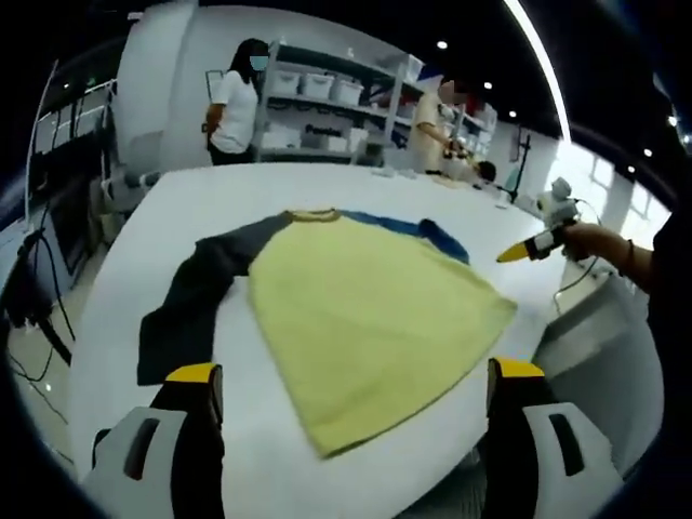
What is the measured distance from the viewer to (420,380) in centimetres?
20.0

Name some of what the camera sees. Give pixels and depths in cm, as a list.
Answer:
- blue sleeve (427,229): 51.5 cm
- dark grey sleeve (189,303): 20.8 cm
- white table (216,207): 47.8 cm
- yellow shirt (368,330): 24.9 cm

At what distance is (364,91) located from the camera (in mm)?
2568

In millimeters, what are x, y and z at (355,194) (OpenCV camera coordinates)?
(14, -213, 727)

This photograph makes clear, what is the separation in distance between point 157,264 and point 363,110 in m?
2.488

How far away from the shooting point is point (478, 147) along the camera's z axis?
394.2cm

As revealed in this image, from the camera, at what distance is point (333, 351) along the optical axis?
8.54 inches

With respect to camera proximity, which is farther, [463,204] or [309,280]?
[463,204]

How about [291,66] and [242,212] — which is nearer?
[242,212]

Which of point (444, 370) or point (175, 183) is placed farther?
point (175, 183)

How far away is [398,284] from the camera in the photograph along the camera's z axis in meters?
0.333

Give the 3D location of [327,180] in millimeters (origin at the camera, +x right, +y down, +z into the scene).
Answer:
(-90, -303, 837)

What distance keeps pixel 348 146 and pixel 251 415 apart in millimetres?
2655

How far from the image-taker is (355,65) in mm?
1874

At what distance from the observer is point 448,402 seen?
18.0cm

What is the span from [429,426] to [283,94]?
2302 millimetres

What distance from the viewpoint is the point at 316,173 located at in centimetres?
91.2

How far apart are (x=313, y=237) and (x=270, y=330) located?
8.74 inches
